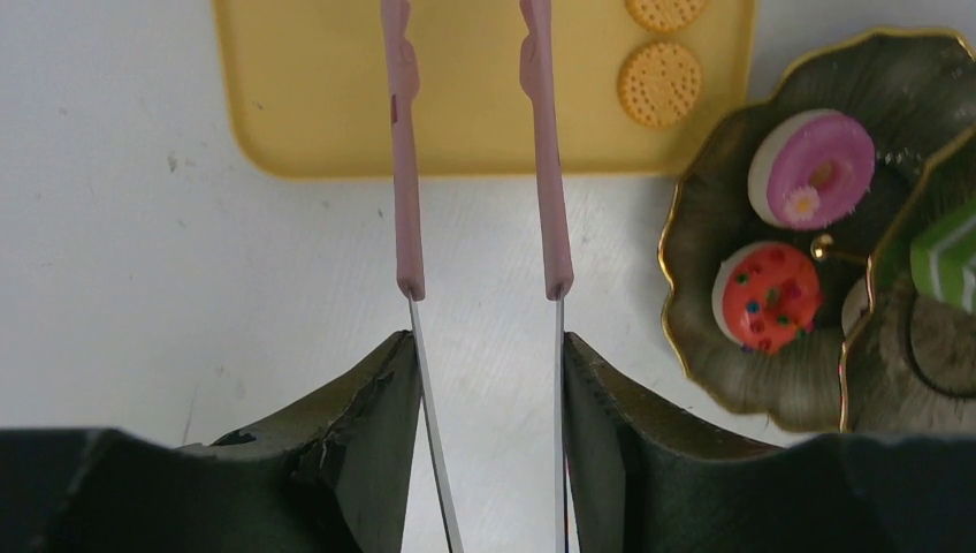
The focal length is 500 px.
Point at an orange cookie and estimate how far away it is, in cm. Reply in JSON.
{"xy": [658, 85], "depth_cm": 29.3}
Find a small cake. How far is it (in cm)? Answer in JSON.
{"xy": [811, 172], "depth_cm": 27.7}
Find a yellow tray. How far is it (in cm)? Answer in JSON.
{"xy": [299, 45], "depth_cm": 29.4}
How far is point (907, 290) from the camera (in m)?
0.200
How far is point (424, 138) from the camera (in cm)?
31.1
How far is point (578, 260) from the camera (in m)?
0.336
